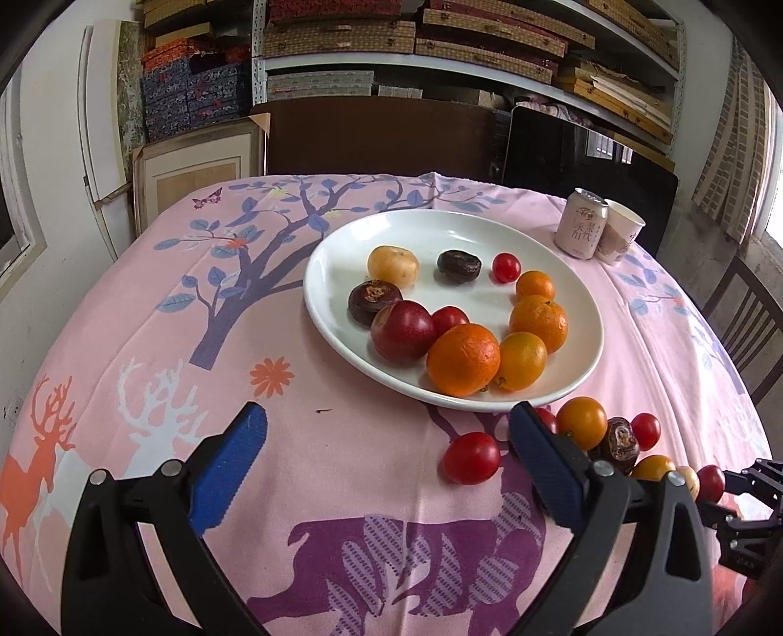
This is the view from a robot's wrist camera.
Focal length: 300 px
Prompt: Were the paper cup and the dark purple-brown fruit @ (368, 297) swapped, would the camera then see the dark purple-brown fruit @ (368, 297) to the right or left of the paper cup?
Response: right

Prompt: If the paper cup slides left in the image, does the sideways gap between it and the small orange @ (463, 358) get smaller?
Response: yes

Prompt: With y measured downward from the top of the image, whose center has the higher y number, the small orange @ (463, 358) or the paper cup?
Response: the small orange

